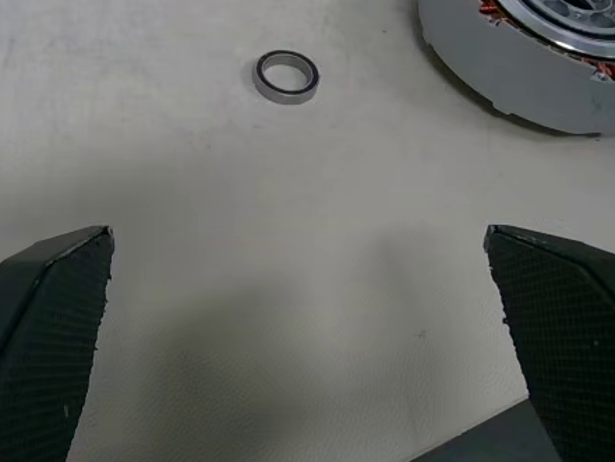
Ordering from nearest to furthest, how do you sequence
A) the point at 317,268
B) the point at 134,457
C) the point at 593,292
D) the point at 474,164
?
the point at 593,292 < the point at 134,457 < the point at 317,268 < the point at 474,164

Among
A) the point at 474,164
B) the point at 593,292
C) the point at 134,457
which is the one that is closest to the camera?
the point at 593,292

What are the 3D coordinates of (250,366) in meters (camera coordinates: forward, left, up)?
(0.120, 0.013, -0.029)

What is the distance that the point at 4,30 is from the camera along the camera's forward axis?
0.159 metres

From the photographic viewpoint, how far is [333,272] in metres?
0.136

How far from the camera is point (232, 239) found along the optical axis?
5.30 inches

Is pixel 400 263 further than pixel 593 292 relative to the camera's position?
Yes

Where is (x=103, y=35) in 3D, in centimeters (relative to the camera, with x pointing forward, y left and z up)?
(16.3, 6.4, 6.1)

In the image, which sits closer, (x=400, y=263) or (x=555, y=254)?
(x=555, y=254)

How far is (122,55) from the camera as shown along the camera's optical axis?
0.526ft

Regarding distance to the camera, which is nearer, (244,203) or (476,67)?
(244,203)

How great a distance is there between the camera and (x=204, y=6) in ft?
0.585

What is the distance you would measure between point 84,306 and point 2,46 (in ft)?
0.375

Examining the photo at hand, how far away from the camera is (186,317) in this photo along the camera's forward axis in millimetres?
122

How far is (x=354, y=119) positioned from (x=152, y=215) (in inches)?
2.66

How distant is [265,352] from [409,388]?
3.3cm

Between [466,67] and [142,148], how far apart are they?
0.103m

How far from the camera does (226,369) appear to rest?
11.9 cm

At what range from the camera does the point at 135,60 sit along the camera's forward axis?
0.160m

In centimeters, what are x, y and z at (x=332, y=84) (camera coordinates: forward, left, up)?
(17.1, -0.8, 4.6)

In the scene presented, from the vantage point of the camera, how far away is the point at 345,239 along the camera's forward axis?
0.141 metres

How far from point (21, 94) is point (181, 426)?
0.338 ft
